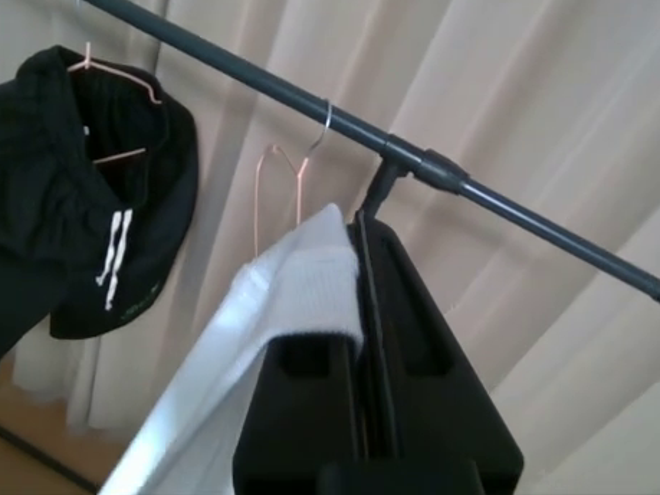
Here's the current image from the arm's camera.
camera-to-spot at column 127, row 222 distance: 67 cm
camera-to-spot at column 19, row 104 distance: 53 cm
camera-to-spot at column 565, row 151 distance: 67 cm
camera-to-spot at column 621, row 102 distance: 63 cm
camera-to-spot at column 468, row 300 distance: 82 cm
